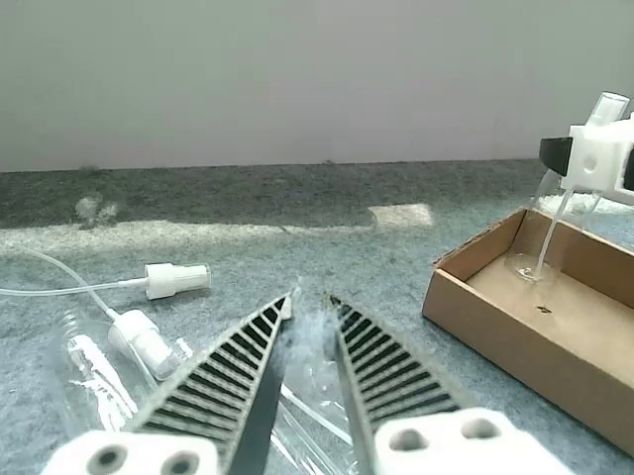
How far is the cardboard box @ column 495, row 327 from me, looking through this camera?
Approximately 27.4 cm

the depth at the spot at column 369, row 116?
Approximately 49.0 cm

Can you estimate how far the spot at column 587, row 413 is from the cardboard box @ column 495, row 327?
Approximately 6.5 cm

